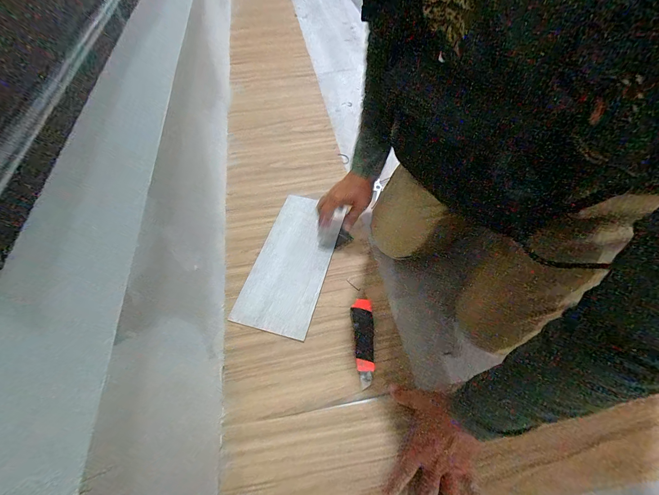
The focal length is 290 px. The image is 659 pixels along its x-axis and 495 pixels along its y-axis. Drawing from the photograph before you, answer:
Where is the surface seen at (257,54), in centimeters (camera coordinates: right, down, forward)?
(-29.1, -78.4, 117.9)

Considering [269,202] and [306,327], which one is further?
[269,202]

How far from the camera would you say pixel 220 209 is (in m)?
0.69

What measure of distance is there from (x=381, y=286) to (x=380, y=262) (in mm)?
54

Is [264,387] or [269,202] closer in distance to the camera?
[264,387]

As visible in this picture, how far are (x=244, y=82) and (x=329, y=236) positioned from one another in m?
0.79

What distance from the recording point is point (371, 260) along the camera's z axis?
599 millimetres

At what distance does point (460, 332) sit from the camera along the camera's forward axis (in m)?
0.46

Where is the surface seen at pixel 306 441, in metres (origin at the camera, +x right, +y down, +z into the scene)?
(-0.035, 0.293, 0.439)

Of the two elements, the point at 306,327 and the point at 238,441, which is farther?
the point at 306,327

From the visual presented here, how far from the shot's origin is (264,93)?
109.4cm

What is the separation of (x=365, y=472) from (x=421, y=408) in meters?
0.12

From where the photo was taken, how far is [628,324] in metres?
0.27

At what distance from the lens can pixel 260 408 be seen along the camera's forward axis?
1.522ft

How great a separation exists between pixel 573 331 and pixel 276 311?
43.5cm

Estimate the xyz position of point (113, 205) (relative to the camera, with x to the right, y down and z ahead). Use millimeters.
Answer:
(-193, -37, 260)

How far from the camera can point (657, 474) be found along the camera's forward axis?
39.9cm

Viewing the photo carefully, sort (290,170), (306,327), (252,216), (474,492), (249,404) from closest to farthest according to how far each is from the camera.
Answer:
(474,492), (249,404), (306,327), (252,216), (290,170)

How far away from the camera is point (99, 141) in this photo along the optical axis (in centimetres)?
25.2

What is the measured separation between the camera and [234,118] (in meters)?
0.98

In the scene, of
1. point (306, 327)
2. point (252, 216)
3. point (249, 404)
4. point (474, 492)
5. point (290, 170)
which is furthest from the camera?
point (290, 170)

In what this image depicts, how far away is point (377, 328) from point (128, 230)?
0.40 meters

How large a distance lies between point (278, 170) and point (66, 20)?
1.799 ft
